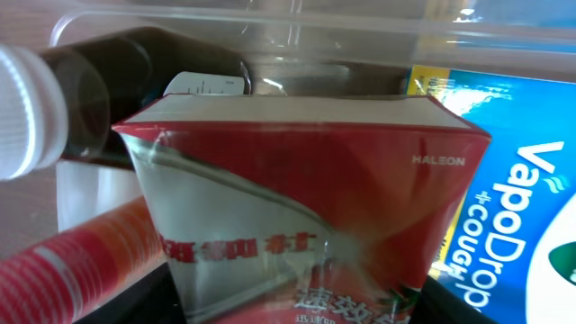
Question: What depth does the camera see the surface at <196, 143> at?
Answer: The depth of the surface at <196, 143> is 2.2 inches.

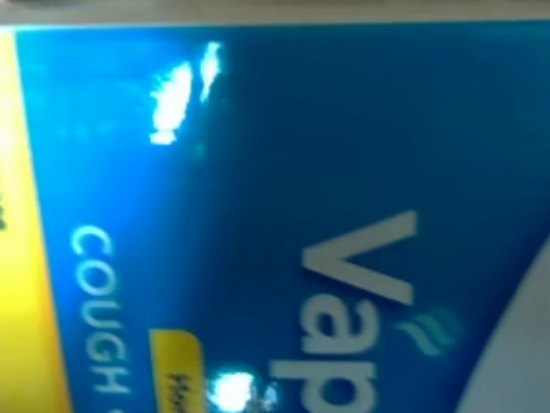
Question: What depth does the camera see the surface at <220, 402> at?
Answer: The depth of the surface at <220, 402> is 2.8 inches.

